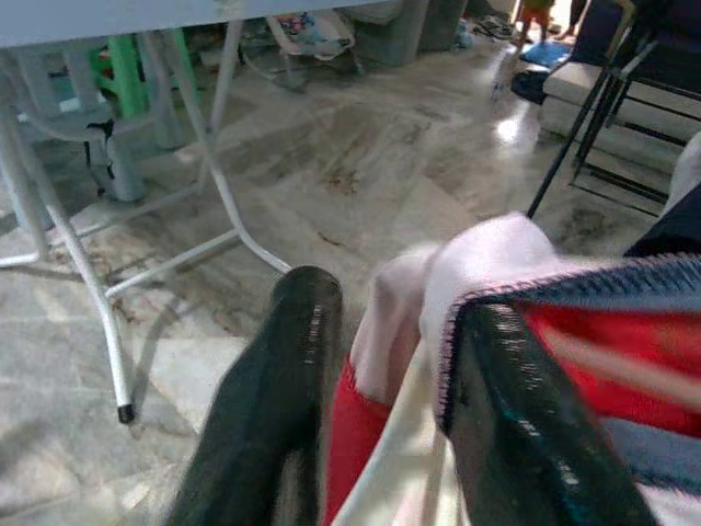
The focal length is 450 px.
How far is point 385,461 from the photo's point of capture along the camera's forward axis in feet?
0.413

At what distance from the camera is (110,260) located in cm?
109.7

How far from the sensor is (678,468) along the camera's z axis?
88 millimetres

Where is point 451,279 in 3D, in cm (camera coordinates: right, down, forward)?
(2.0, 0.3, 9.1)

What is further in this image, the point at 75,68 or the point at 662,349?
the point at 75,68

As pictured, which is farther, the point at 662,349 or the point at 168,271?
the point at 168,271

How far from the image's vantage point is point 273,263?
1.067 metres

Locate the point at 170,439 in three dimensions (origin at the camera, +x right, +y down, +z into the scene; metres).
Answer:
(-0.339, 0.323, 0.812)

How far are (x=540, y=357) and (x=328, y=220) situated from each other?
1259mm

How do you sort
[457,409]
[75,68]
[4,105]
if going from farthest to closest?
1. [75,68]
2. [4,105]
3. [457,409]

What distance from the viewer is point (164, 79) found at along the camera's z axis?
89.4cm

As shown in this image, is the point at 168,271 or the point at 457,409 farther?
the point at 168,271

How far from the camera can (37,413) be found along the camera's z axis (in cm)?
81.3

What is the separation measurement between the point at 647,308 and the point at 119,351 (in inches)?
36.69

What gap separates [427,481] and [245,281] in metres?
1.024

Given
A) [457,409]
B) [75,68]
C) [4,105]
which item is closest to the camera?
[457,409]

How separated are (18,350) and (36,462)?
252 millimetres

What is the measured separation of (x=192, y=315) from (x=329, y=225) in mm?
470

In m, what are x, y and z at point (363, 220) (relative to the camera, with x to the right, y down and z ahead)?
(0.022, -0.127, 1.335)

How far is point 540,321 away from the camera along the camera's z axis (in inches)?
3.28

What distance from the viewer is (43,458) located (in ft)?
2.505

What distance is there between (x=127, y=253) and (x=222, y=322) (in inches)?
13.30

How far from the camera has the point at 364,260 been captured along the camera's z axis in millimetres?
1213
